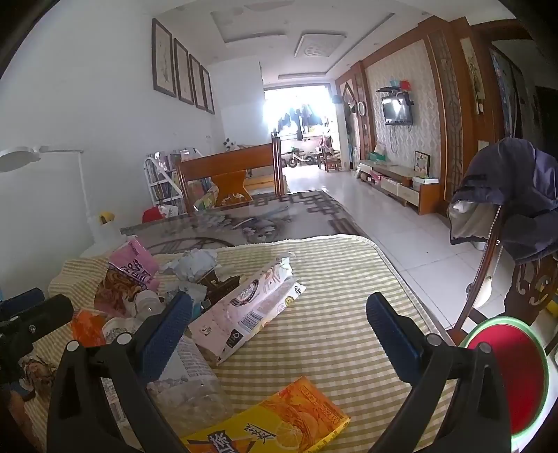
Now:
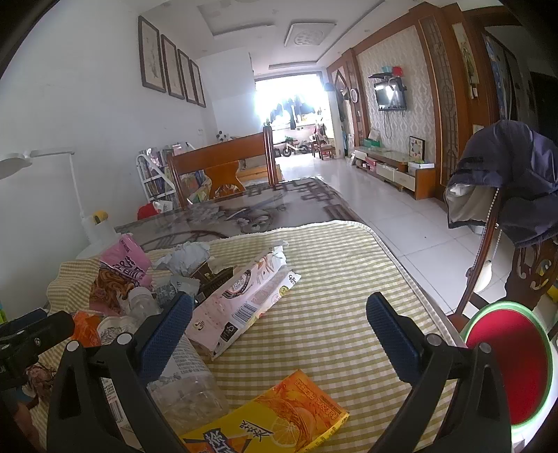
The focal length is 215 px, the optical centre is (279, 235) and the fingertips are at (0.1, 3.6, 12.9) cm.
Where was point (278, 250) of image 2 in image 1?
[285, 261]
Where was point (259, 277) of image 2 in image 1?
[265, 286]
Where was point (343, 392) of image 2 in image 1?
[344, 399]
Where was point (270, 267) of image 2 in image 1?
[276, 278]
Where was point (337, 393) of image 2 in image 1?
[338, 400]
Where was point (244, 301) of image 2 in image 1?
[250, 309]
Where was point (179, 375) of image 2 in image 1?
[186, 378]
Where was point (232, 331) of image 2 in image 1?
[237, 337]
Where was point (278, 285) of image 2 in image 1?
[284, 295]
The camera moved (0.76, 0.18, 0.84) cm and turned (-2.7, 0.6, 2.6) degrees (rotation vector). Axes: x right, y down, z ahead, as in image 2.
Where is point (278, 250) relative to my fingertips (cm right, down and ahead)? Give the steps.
In image 1: (285, 261)
Lens distortion: small
Corrected for the turn = (285, 261) rotated by (2.7, -0.6, -2.6) degrees = (284, 251)
Disparity in x = 284 - 278 = 6 px, too small to triangulate
Depth ≈ 27.8 cm
Right of the camera = (x - centre x) · depth / focal length = (278 - 279) · 27.8 / 215 = -0.1 cm
Down from the camera = (y - centre y) · depth / focal length = (250 - 235) · 27.8 / 215 = 1.9 cm
From the fingertips = (right, down, depth) - fingertips = (-0.1, 1.9, 27.8) - (0.1, 3.6, 12.9) = (-0.2, -1.7, 14.9) cm
Between the fingers? no
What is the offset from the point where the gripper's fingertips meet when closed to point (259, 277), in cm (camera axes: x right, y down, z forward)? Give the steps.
In image 1: (265, 286)
Lens distortion: small
Corrected for the turn = (265, 286) rotated by (2.7, -0.6, -2.6) degrees = (265, 276)
Disparity in x = 265 - 259 = 6 px, too small to triangulate
Depth ≈ 25.1 cm
Right of the camera = (x - centre x) · depth / focal length = (259 - 279) · 25.1 / 215 = -2.3 cm
Down from the camera = (y - centre y) · depth / focal length = (277 - 235) · 25.1 / 215 = 4.9 cm
From the fingertips = (right, down, depth) - fingertips = (-2.3, 4.9, 25.1) - (0.1, 3.6, 12.9) = (-2.4, 1.3, 12.2) cm
Between the fingers? no
